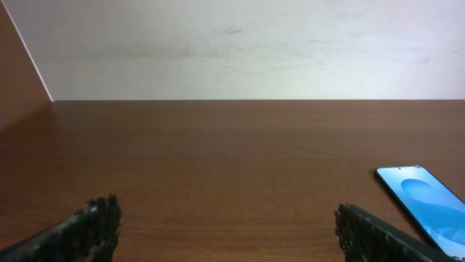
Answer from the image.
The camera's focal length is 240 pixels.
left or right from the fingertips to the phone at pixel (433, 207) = right
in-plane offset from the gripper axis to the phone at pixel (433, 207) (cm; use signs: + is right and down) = (25.4, 14.4)
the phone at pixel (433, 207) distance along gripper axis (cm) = 15.3
